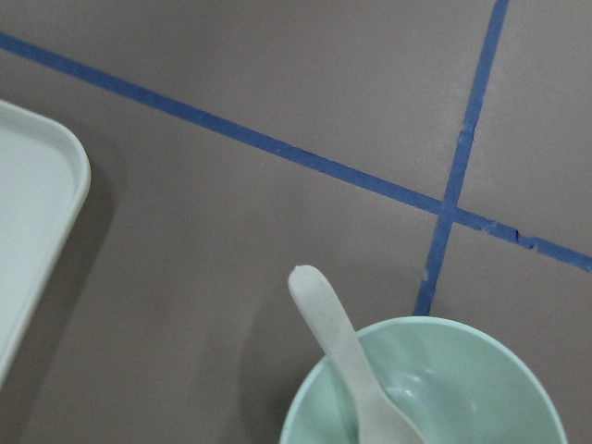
What's the z-distance of the spoon at <338, 341> from the camera? I'd say 21.6 cm.
What's the distance to the bowl at <463, 378> from the camera position? Its depth is about 22.5 cm.
Along the viewing direction, how far away is pixel <480, 424>? Approximately 22.6 cm.
Distance of pixel <472, 353> from the lens? I'd say 21.3 cm.
how far away is pixel <19, 196> from the camera in this shot Approximately 24.1 cm.
